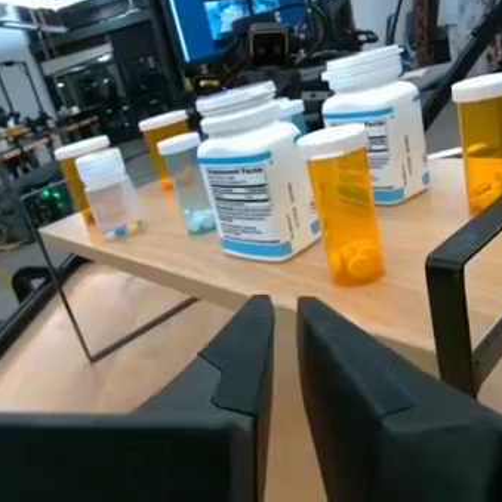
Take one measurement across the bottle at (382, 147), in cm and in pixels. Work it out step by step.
Real size ≈ 8.5 cm
Edges: (357, 53), (398, 203)
Apparent size = √((398 - 357)² + (203 - 53)²) = 156 px
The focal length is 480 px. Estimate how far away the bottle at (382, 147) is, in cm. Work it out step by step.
Depth = focal length × real size / apparent size = 480 × 8.5 / 156 = 26.2 cm
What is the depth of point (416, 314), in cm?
17.4
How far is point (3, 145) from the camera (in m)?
4.823
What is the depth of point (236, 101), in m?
0.221
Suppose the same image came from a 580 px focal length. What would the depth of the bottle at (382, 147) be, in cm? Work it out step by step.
Depth = focal length × real size / apparent size = 580 × 8.5 / 156 = 31.6 cm
